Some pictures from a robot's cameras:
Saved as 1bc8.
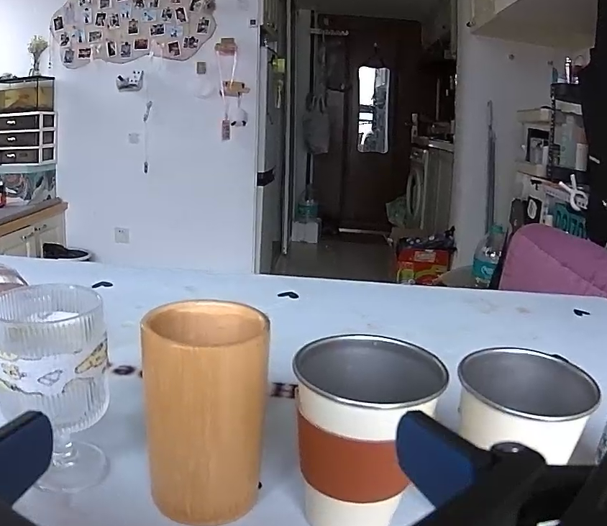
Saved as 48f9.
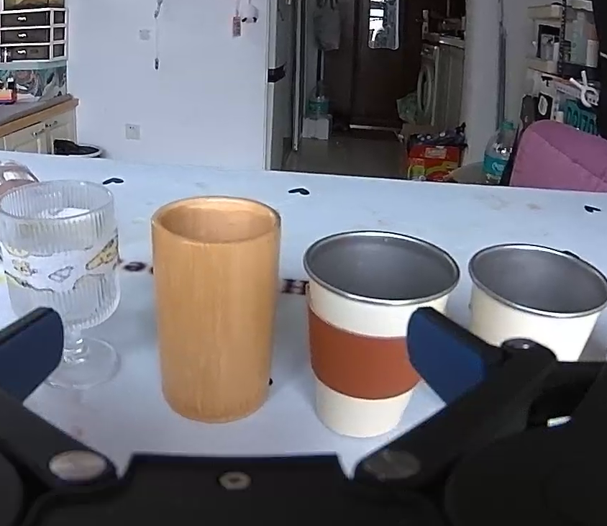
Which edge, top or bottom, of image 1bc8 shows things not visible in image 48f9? top
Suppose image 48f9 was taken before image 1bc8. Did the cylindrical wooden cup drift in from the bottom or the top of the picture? the top
